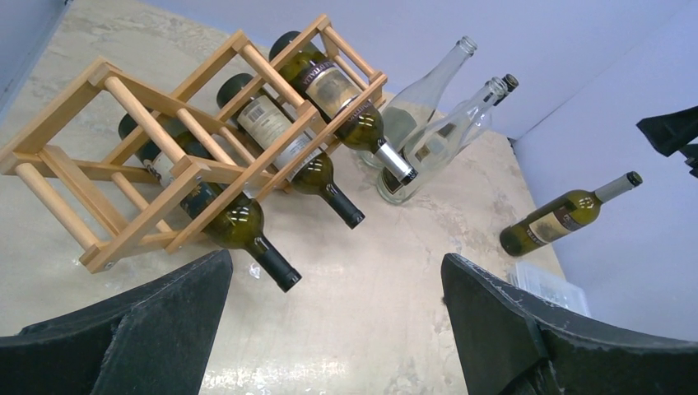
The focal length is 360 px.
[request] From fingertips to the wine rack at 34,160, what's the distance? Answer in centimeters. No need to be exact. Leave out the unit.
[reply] 31
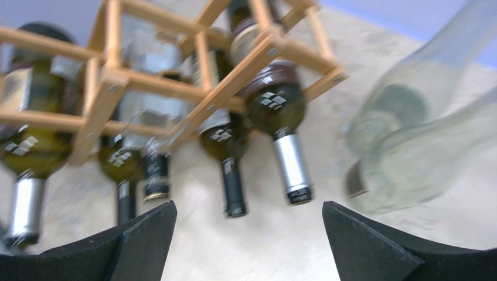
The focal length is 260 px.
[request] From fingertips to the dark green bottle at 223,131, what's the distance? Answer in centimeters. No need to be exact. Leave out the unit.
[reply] 21
